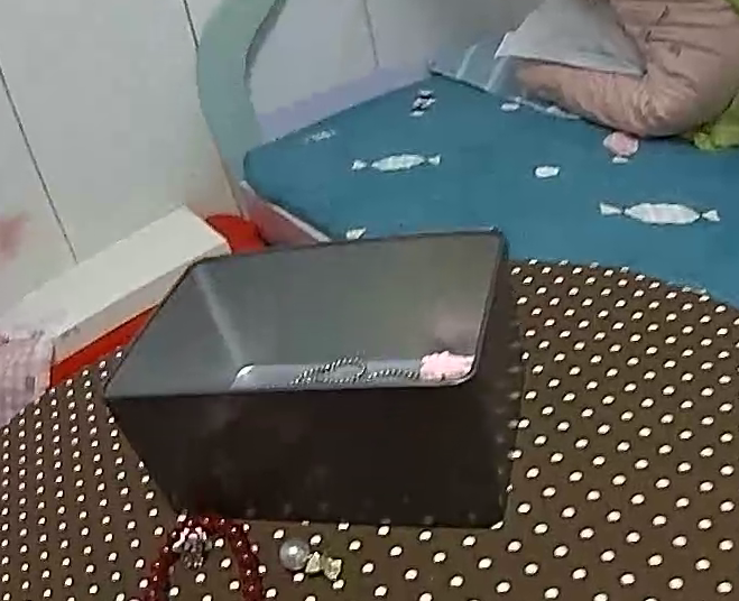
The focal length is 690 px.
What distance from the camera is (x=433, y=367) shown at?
0.302 m

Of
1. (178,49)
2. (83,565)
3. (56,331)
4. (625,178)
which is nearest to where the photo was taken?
(83,565)

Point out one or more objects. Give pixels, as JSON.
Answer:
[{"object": "thin chain", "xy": [340, 372]}]

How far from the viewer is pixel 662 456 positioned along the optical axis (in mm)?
238

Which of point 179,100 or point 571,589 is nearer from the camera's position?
point 571,589

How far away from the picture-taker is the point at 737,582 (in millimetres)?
186

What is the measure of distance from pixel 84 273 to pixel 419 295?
123.0 centimetres

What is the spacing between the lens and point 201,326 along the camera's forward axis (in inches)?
12.28

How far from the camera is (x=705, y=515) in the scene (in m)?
0.212

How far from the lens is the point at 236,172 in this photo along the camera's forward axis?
4.961 ft

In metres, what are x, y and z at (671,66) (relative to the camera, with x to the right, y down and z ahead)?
(0.489, -0.420, 1.054)

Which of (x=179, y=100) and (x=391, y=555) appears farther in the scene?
(x=179, y=100)

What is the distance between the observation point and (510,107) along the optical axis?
1.412 m

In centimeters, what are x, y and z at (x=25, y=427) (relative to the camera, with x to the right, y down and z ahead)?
(-20.5, 6.5, 36.8)

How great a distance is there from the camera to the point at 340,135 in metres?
1.456

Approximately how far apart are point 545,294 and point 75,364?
1.019 meters

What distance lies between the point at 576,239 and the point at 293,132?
0.819m

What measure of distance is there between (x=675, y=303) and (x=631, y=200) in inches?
29.12
